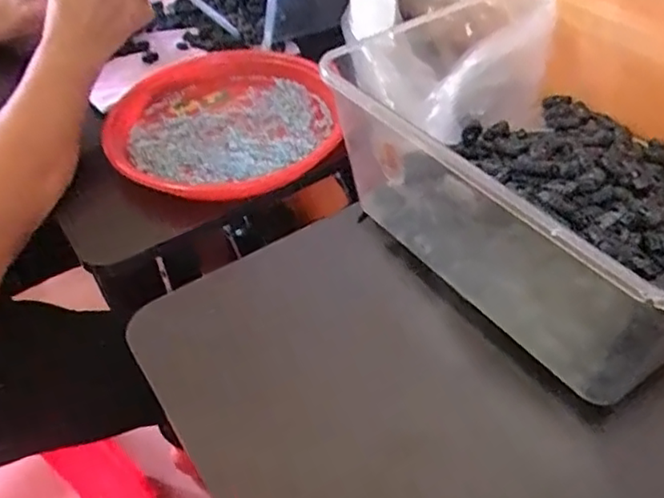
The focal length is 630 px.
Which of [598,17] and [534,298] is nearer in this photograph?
[534,298]

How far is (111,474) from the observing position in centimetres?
105.8

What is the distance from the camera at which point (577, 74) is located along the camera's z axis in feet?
2.157

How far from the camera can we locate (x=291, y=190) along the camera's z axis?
61.6 cm

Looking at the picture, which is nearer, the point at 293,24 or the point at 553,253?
the point at 553,253

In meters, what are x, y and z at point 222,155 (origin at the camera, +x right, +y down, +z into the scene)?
(-0.106, -0.090, 0.612)

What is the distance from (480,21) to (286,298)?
392mm

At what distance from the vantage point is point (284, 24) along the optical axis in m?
0.755

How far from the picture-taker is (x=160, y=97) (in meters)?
0.686

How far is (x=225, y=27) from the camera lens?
2.729 feet

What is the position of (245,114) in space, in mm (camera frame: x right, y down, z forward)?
(-91, -141, 667)

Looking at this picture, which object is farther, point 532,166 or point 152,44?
point 152,44

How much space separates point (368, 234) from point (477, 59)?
0.182 metres

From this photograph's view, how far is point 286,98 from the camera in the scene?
689 millimetres

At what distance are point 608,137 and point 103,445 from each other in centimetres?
89.5

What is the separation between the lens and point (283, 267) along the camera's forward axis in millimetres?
531

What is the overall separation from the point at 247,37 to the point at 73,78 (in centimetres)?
23.8

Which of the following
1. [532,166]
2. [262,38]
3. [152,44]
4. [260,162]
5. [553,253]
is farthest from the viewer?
[152,44]

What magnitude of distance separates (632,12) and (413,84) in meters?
0.211

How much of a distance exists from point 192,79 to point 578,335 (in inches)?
20.05

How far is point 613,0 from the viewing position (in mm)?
601

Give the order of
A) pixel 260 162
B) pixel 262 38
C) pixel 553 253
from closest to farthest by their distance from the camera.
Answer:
1. pixel 553 253
2. pixel 260 162
3. pixel 262 38

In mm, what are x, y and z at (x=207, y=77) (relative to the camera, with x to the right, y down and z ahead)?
(-143, -197, 727)
